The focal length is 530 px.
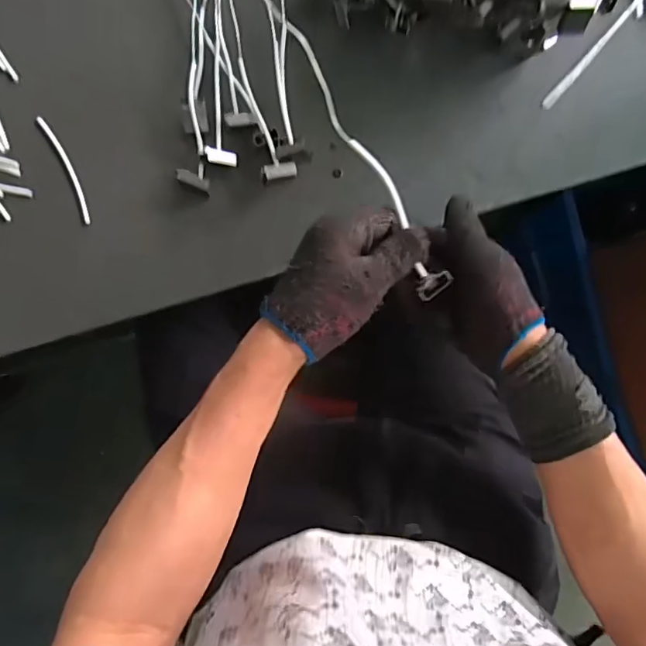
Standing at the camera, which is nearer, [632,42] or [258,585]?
[258,585]

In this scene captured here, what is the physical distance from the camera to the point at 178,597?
0.375 meters

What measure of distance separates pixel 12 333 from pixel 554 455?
0.562m

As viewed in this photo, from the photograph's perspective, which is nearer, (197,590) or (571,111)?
(197,590)

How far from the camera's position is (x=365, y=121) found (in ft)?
1.987

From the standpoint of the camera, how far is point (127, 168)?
1.949 ft

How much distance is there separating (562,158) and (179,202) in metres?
0.436

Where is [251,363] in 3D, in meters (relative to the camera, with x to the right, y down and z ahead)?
(-0.048, 0.029, 0.375)

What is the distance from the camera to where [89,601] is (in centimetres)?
34.8

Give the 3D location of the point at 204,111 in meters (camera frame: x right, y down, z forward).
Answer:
(-0.122, -0.221, 0.579)

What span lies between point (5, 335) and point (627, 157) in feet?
2.404

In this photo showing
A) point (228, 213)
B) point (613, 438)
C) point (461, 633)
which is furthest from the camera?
point (228, 213)

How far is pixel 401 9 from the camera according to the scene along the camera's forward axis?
57.0 cm

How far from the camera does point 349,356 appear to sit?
0.672 metres

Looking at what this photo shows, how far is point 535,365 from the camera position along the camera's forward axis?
385 millimetres

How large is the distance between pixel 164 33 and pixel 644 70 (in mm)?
564

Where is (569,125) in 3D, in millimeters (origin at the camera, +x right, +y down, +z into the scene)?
(295, -234, 612)

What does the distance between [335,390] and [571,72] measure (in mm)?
475

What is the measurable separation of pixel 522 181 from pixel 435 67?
0.169 meters

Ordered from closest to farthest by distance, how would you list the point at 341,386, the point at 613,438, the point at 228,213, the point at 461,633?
the point at 461,633, the point at 613,438, the point at 228,213, the point at 341,386

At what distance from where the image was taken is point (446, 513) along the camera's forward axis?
0.465 metres

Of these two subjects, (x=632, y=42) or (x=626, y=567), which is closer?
(x=626, y=567)

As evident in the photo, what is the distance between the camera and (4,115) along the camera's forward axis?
1.964ft
